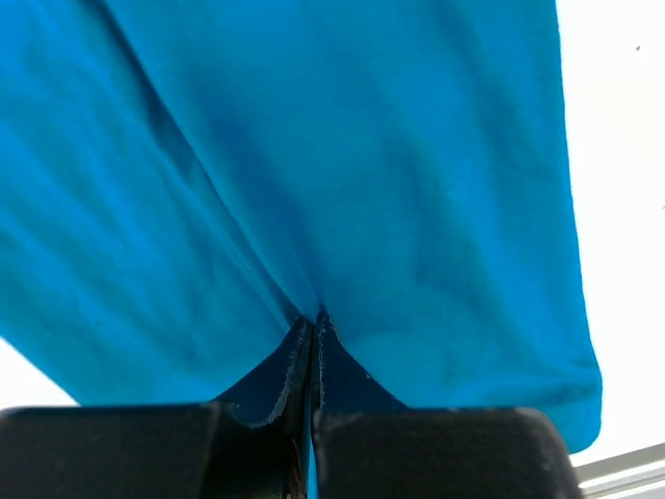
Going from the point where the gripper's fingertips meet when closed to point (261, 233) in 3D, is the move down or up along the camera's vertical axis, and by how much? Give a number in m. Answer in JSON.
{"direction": "up", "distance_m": 0.031}

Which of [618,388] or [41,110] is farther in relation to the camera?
[618,388]

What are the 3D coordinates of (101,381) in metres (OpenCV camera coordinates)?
(-0.095, 0.051, 0.160)

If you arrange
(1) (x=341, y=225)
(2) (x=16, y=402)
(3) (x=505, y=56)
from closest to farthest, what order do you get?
1. (3) (x=505, y=56)
2. (1) (x=341, y=225)
3. (2) (x=16, y=402)

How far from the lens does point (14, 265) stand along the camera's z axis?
0.444 ft

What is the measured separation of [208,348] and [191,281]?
0.030 meters

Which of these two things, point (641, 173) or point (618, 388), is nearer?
point (641, 173)

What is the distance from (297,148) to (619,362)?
0.558 feet

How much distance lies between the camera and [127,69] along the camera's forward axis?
11.1cm

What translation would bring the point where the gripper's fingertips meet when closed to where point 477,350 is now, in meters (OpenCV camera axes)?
(0.064, 0.015, 0.014)

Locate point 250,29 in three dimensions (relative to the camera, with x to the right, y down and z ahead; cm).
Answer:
(-2.4, -6.0, 10.9)

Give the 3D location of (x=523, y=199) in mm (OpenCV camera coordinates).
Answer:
(61, -18, 135)

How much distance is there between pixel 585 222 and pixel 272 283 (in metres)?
0.115

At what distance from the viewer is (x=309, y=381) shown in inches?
3.74

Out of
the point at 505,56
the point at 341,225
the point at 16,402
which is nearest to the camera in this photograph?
the point at 505,56

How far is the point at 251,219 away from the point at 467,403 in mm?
121

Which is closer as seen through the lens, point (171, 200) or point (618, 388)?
point (171, 200)

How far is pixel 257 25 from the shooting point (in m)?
0.108

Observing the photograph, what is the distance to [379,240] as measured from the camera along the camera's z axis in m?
0.139

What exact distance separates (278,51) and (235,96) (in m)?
0.018

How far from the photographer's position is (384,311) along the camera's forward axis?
0.497 feet

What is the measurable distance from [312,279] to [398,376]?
58 mm

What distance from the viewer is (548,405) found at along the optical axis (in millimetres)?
179

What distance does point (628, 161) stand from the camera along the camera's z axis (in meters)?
0.136

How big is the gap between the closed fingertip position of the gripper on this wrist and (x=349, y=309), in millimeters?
13

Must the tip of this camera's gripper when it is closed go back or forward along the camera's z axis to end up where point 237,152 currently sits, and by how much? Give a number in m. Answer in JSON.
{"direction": "back", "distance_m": 0.024}

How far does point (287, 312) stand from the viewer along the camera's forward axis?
148mm
